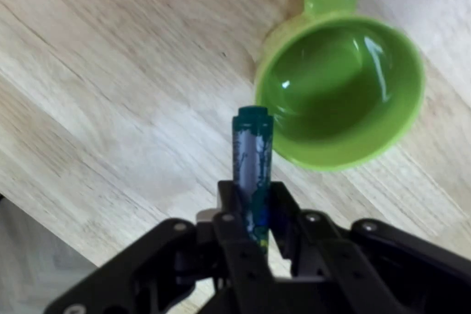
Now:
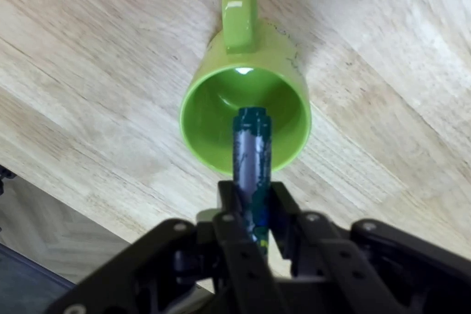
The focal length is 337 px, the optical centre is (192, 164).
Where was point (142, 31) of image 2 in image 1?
[191, 21]
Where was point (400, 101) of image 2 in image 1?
[468, 113]
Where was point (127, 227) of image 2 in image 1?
hidden
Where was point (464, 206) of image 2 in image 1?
out of view
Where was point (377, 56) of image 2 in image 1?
[447, 60]
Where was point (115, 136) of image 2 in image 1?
[135, 147]
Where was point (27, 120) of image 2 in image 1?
[32, 124]
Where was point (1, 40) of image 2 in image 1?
[22, 25]
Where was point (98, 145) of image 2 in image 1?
[113, 159]
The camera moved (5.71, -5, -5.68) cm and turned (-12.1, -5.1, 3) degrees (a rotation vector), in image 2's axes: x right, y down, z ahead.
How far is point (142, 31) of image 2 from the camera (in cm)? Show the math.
Match in image 1: (191, 21)
Lens distortion: small
Corrected for the turn = (191, 21) rotated by (12.1, 5.1, -3) degrees = (212, -74)
Parallax in y = -74 - 31 = -105 px
Pixels from centre = -74 - 164 = -238 px
Depth = (focal length · move down - pixels from centre · move ahead) / parallax = (337 · (-5) - (-238) · (-5.68)) / (-105) = (-1685 - 1351.84) / (-105) = -3036.84 / (-105) = 28.9 cm
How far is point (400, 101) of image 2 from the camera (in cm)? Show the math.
Match in image 1: (468, 113)
Lens distortion: small
Corrected for the turn = (468, 113) rotated by (12.1, 5.1, -3) degrees = (538, 11)
Parallax in x = 538 - 400 = 138 px
Pixels from centre = 538 - 192 = 346 px
Depth = (focal length · move right - pixels from centre · move ahead) / parallax = (337 · 5.71 - 346 · (-5.68)) / 138 = (1924.27 - (-1965.28)) / 138 = 3889.55 / 138 = 28.2 cm
